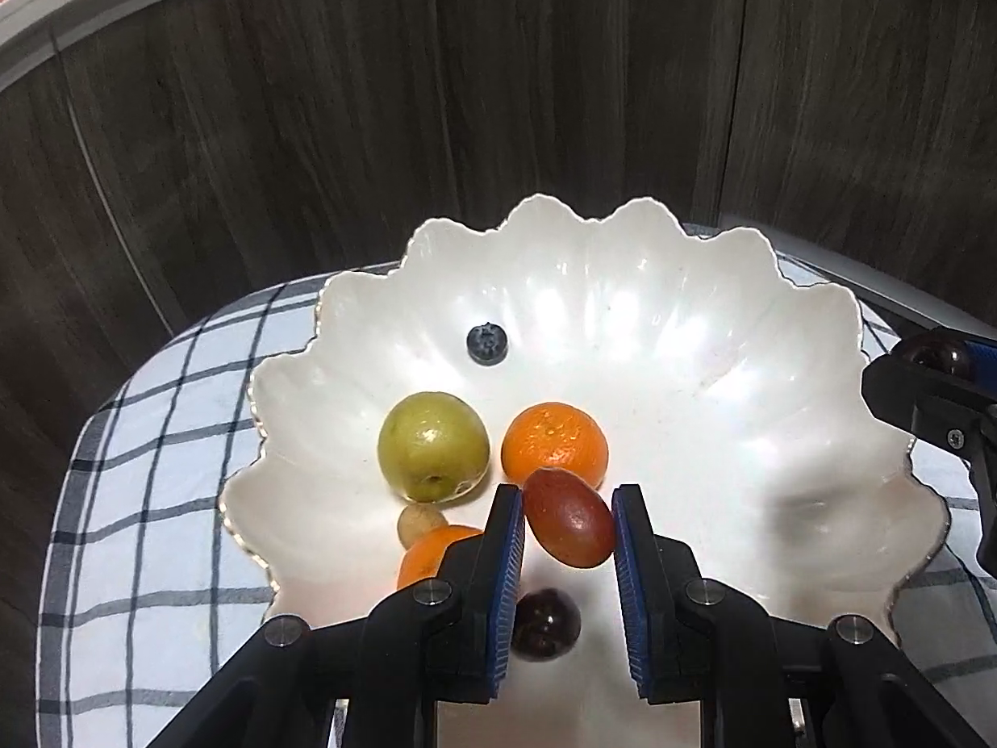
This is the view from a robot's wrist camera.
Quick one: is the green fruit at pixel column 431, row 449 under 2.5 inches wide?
yep

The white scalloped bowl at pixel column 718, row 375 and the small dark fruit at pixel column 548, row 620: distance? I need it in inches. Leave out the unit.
6.2

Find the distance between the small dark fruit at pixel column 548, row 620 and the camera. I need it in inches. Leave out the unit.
6.2

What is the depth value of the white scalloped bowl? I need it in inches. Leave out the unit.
10.2

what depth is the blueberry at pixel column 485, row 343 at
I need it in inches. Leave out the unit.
10.5

